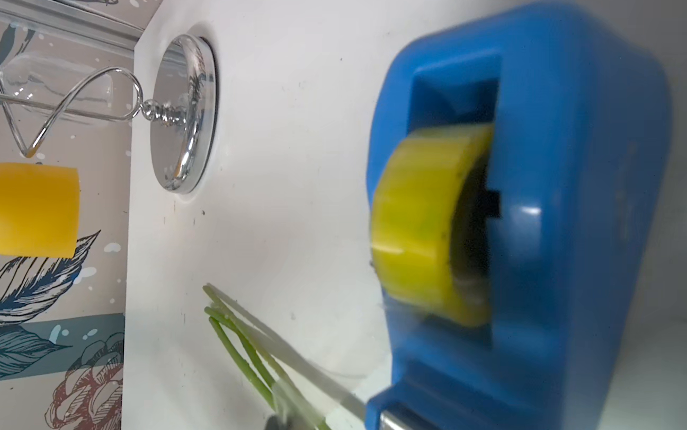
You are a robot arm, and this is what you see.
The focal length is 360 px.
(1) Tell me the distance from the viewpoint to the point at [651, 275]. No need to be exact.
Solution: I'd say 4 in.
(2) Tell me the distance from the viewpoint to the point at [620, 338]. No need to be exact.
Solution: I'd say 4 in.
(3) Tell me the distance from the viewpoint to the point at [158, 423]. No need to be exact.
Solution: I'd say 15 in.
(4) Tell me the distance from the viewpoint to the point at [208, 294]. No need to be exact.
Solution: I'd say 11 in.
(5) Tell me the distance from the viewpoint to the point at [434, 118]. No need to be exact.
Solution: I'd say 4 in.
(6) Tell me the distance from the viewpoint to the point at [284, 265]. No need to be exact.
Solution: I'd say 9 in.
